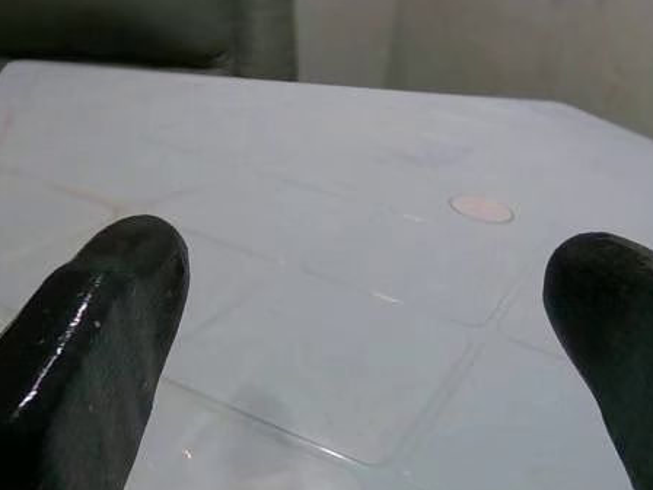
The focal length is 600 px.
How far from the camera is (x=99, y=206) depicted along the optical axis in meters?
0.38

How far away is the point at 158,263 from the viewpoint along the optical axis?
3.44 inches

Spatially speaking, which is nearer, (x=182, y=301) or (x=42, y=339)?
(x=42, y=339)

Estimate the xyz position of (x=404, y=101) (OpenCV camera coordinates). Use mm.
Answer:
(106, -194, 785)

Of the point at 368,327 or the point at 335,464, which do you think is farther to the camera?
the point at 368,327

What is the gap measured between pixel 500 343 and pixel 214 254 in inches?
6.42

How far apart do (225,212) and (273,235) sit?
4.3cm

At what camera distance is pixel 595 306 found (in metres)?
0.09

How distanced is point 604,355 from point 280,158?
0.43 meters

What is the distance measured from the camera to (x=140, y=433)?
86 millimetres

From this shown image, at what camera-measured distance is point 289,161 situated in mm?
495

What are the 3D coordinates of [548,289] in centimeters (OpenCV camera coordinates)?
(3.9, 0.8, 10.3)

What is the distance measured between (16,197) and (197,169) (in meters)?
0.13

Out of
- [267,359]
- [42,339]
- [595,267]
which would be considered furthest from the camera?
[267,359]

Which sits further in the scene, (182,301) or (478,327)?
(478,327)

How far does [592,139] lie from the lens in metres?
0.73

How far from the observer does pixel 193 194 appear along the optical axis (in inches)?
16.11

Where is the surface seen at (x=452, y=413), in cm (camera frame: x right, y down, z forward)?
(5.3, 7.0, 25.2)

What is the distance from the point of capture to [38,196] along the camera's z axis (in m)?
0.38

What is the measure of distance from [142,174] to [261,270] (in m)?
0.15

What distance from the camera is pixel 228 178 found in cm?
44.4

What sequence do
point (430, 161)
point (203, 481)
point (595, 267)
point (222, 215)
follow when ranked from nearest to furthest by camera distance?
point (595, 267), point (203, 481), point (222, 215), point (430, 161)
